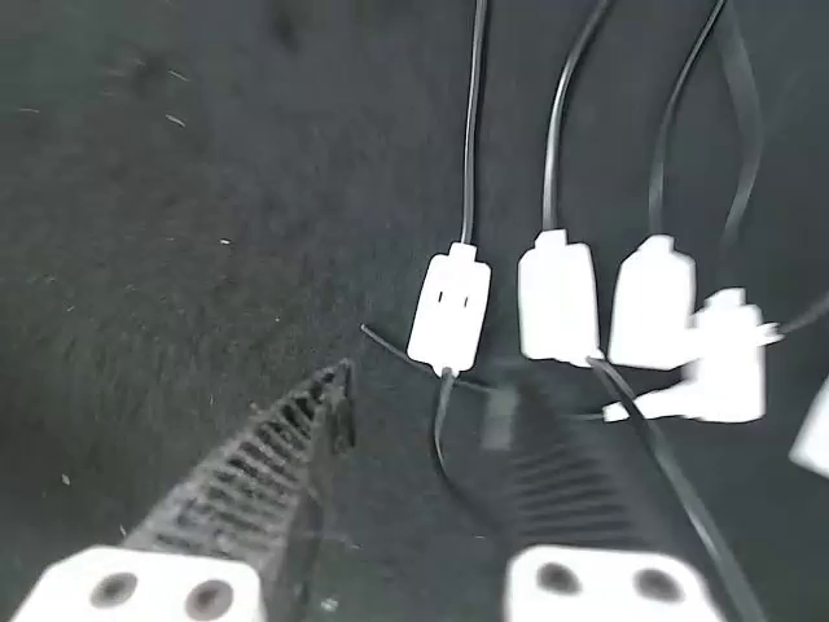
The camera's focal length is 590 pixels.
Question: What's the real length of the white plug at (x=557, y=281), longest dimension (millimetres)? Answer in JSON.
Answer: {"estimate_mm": 60}

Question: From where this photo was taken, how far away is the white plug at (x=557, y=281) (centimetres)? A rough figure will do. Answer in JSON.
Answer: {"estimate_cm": 27}

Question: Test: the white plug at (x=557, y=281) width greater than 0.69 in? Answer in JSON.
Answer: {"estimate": true}

